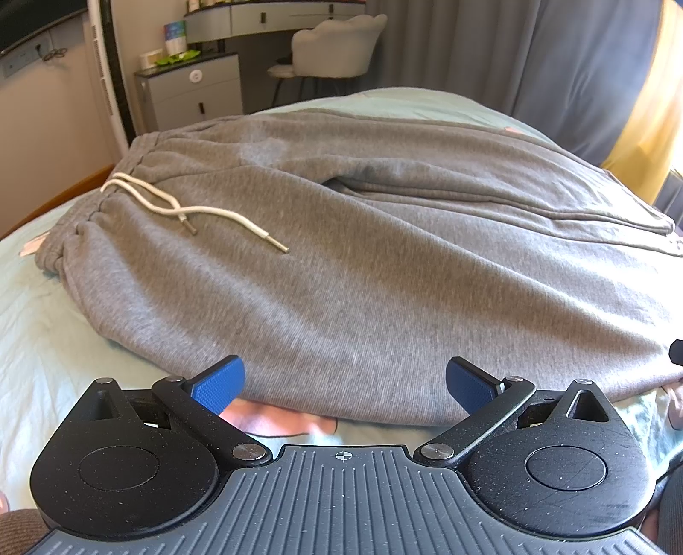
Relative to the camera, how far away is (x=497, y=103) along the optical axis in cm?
113.8

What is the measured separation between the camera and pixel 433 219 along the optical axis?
0.996ft

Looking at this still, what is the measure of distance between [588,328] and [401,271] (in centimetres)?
19.6

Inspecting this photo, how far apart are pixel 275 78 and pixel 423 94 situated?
101.1 cm

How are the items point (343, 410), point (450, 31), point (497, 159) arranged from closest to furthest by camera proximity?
point (343, 410), point (497, 159), point (450, 31)

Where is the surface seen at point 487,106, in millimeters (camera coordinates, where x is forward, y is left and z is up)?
(1183, -661, 811)

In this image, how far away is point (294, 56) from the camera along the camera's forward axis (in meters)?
1.16

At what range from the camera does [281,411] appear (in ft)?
0.71

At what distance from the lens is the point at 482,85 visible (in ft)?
3.79

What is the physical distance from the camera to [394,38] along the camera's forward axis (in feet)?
4.31

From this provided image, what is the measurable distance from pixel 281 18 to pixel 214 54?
13.49 inches

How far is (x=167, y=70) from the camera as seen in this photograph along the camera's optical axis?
3.119 ft

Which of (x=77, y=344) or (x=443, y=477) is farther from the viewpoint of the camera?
(x=77, y=344)

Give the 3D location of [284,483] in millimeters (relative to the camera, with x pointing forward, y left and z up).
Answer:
(54, 11, -38)

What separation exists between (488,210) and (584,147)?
1170mm

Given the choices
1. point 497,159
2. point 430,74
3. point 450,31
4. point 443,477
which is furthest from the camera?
point 430,74

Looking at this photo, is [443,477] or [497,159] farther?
[497,159]

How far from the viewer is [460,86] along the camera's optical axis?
4.053 feet

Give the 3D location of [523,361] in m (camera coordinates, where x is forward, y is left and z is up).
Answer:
(0.236, -0.154, -0.063)

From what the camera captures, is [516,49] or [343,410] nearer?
[343,410]

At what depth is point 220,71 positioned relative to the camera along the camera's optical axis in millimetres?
1084

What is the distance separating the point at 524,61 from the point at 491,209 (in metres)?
1.19

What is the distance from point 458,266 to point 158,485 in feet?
0.83
